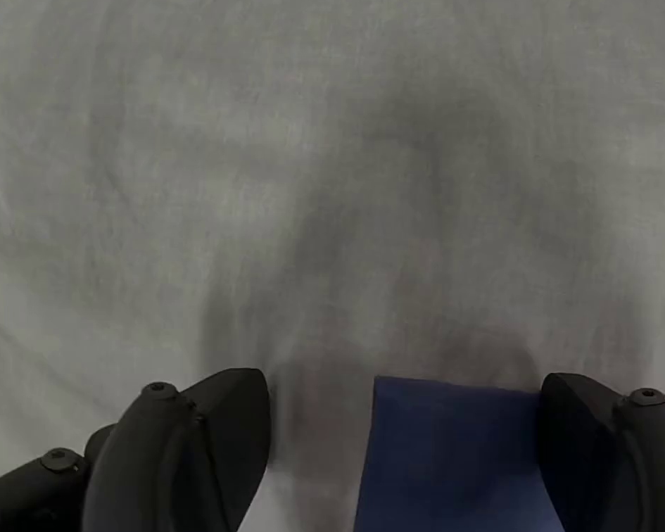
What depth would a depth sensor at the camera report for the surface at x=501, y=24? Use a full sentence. The surface at x=501, y=24 sits 12.3 cm from the camera.
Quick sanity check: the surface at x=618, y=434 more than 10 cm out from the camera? no
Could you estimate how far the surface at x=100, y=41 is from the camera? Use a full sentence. The depth of the surface at x=100, y=41 is 15.7 cm.
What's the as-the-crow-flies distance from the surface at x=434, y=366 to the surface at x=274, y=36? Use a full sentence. Going straight from the surface at x=434, y=366 to the surface at x=274, y=36 covers 13.0 cm.
